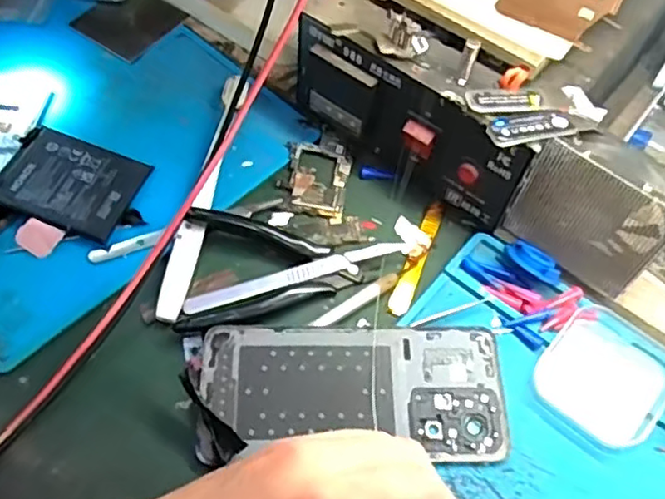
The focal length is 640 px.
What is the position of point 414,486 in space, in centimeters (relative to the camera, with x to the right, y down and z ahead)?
(3.1, 8.9, 24.0)

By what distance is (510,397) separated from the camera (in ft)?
1.12

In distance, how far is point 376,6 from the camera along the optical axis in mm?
383

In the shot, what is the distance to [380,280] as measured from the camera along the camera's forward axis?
374mm

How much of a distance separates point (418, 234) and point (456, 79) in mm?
98

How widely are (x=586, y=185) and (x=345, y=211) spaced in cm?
14.3

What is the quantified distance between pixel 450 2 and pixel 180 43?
21.1 centimetres

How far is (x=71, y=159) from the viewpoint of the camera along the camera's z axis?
0.39m

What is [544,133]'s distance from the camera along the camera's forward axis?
0.33m

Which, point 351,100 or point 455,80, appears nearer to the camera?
point 455,80

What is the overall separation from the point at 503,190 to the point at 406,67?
91 millimetres

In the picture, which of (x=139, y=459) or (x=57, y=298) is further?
(x=57, y=298)

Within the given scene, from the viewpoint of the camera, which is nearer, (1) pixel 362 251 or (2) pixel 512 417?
(2) pixel 512 417

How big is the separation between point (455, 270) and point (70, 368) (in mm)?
220

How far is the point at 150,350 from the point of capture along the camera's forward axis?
13.66 inches

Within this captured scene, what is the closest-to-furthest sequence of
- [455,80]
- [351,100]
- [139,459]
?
[139,459], [455,80], [351,100]

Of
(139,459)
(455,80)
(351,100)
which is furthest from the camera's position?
(351,100)

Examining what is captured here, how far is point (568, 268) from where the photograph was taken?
38.4 cm

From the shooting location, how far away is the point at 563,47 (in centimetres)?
34.7

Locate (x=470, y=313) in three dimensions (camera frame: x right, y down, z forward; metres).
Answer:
(0.080, 0.037, 0.369)

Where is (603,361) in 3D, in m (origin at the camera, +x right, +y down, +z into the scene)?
(0.150, 0.062, 0.354)

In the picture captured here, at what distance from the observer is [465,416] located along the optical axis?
1.091 feet

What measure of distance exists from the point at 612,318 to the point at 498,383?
0.270 ft
